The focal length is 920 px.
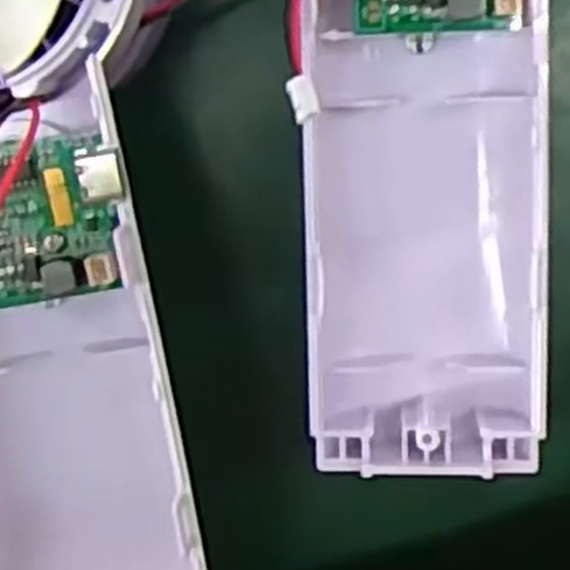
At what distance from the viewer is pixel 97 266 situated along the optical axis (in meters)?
0.16

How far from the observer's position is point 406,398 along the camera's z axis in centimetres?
17.5

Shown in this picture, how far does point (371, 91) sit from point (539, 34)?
0.102 ft

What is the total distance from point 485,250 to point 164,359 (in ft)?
0.20

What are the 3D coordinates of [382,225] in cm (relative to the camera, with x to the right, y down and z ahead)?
(1.8, -1.1, 16.8)

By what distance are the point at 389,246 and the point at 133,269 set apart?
0.153ft

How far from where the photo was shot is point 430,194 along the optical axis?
169 mm

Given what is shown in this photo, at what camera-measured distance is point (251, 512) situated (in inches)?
7.37

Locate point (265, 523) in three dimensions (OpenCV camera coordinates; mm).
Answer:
(-4, 47, 189)

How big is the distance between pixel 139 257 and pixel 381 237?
44mm

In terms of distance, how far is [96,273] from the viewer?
0.16 meters

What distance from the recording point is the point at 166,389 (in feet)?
0.54

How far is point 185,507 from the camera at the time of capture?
167 mm

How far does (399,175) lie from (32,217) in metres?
0.07

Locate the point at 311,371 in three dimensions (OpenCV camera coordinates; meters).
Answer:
(0.005, 0.015, 0.167)

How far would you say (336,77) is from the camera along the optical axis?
163 millimetres

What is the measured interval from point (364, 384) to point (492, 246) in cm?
3.5

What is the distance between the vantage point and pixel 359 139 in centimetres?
16.5
